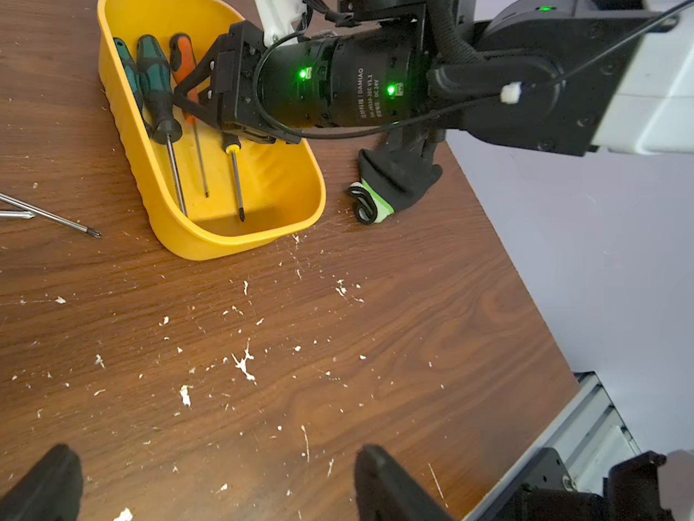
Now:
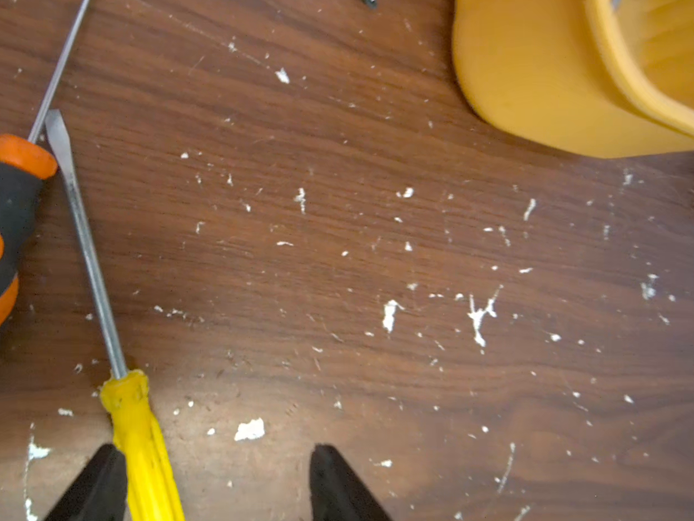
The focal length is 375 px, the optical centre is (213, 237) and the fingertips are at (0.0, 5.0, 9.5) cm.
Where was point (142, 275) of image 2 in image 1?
[11, 463]
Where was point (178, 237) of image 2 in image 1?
[28, 426]
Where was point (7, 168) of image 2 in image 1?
out of view
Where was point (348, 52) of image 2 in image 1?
[96, 266]
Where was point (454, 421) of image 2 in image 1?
[257, 435]
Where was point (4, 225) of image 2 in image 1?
out of view
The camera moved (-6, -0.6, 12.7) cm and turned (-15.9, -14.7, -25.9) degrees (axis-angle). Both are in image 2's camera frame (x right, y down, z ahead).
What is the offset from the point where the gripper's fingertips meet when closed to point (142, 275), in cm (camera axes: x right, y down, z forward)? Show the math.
In image 1: (11, 463)
Lens distortion: small, but non-square pixels can throw off triangulation
Depth ≈ 14.3 cm
Right of the camera = (x - centre x) · depth / focal length = (142 - 213) · 14.3 / 375 = -2.7 cm
Down from the camera = (y - centre y) · depth / focal length = (275 - 237) · 14.3 / 375 = 1.4 cm
Offset = (right, down, depth) - fingertips = (-2.7, 1.4, 14.3) - (0.0, 5.0, 9.5) = (-2.7, -3.6, 4.8) cm
Between the fingers? no
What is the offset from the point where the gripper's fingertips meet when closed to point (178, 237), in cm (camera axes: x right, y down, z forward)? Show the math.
In image 1: (28, 426)
Lens distortion: small, but non-square pixels can throw off triangulation
Depth ≈ 14.8 cm
Right of the camera = (x - centre x) · depth / focal length = (178 - 213) · 14.8 / 375 = -1.4 cm
Down from the camera = (y - centre y) · depth / focal length = (237 - 237) · 14.8 / 375 = 0.0 cm
Offset = (right, down, depth) - fingertips = (-1.4, 0.0, 14.8) - (0.0, 5.0, 9.5) = (-1.4, -5.0, 5.3) cm
Between the fingers? no
